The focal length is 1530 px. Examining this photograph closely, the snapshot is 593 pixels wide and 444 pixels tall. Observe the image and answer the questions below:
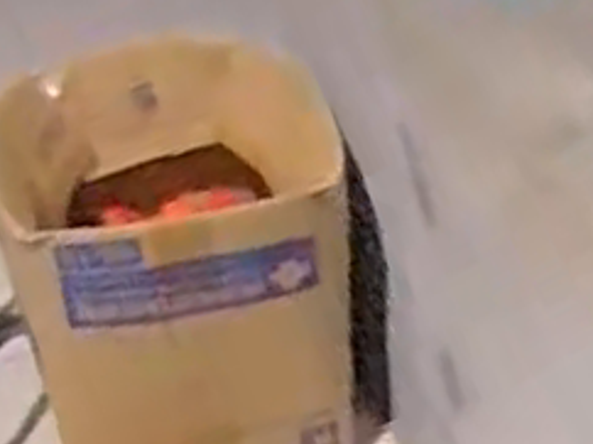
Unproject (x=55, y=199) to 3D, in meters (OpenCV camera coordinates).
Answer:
(-0.277, -0.025, 1.757)

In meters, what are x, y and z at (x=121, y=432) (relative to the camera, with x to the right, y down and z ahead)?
(-0.165, 0.198, 1.453)

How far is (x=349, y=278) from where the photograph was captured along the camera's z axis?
1408mm

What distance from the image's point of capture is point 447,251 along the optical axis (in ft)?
4.45

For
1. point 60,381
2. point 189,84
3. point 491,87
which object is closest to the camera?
point 491,87

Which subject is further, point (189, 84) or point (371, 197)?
point (189, 84)

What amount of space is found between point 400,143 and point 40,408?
0.49 m

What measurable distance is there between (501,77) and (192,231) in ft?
0.97

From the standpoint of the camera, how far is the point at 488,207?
1.32 meters

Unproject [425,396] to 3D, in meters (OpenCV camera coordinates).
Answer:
(0.114, 0.154, 1.379)

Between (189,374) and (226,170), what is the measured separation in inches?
15.55

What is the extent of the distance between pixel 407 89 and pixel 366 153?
7.9 centimetres

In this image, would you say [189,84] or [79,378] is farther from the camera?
[189,84]

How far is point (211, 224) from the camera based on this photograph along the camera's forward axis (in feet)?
4.42

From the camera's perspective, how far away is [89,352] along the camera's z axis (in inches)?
55.21

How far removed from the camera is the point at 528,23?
1.29m

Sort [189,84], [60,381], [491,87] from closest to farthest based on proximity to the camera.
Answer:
[491,87]
[60,381]
[189,84]

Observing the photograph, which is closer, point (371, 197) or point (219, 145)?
point (371, 197)

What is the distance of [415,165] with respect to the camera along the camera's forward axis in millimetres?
1360

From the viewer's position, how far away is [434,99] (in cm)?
131.8

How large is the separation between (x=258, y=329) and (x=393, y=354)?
0.12 m

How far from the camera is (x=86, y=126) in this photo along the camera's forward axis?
66.13 inches

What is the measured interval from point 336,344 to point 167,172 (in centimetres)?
39.9
